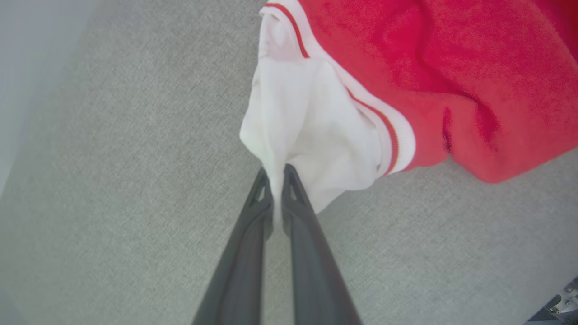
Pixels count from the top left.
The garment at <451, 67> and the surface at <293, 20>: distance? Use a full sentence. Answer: Taking depth into account, the garment at <451, 67> and the surface at <293, 20> are 11.3 centimeters apart.
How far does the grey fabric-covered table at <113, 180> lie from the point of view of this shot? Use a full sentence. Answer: The grey fabric-covered table at <113, 180> sits 19.8 centimeters from the camera.
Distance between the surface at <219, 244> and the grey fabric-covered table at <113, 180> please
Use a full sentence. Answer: From the surface at <219, 244> to the grey fabric-covered table at <113, 180> it is 11.7 centimeters.
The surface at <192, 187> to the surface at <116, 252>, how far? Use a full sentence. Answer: Between the surface at <192, 187> and the surface at <116, 252>, the distance is 10.9 centimeters.
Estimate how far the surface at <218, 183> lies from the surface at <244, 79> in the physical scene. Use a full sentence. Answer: distance from the surface at <244, 79> to the surface at <218, 183> is roughly 8.6 centimeters
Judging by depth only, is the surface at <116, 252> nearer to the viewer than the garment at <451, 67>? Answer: No
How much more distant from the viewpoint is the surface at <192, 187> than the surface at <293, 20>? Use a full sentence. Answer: The additional distance from the camera to the surface at <192, 187>, beyond the surface at <293, 20>, is 3.7 centimeters.
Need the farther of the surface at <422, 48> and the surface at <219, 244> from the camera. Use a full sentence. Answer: Of the two, the surface at <422, 48> and the surface at <219, 244>, the farther is the surface at <219, 244>.
